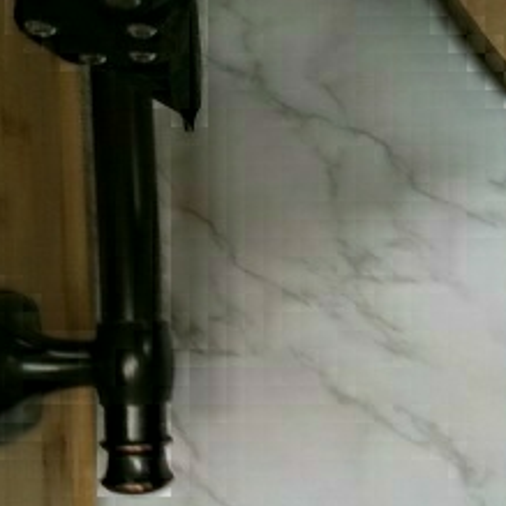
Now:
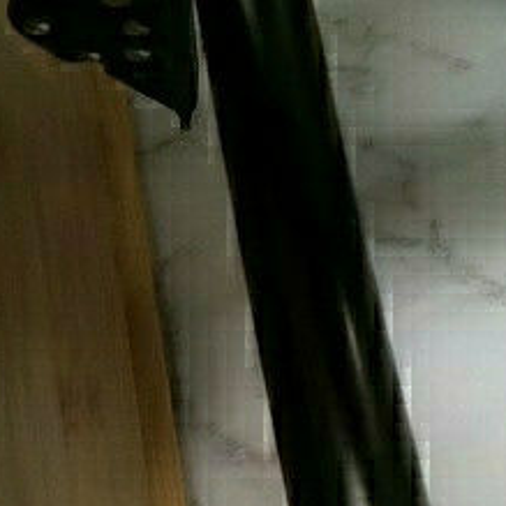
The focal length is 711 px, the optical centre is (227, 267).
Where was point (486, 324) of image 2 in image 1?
[276, 132]
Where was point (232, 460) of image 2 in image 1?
hidden
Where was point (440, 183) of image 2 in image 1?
[267, 40]
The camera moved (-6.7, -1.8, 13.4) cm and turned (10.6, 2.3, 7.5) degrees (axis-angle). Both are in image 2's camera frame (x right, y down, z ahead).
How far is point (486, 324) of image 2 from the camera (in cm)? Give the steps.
In image 1: (276, 132)
Lens distortion: small
Without the rotation = (276, 132) rotated by (-10.6, -2.3, -7.5) degrees = (238, 262)
Disparity in x = 238 − 486 = -248 px
Pixels from centre = 238 − 227 = 11 px
Depth = (focal length × move right − pixels from centre × move ahead) ÷ disparity = (711 × (-6.7) − 11 × 13.4) ÷ (-248) = (-4763.7 − 147.4) ÷ (-248) = -4911.1 ÷ (-248) = 19.8 cm
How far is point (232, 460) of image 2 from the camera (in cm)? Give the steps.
In image 1: hidden, so can't triangulate
Depth ≈ 20.2 cm
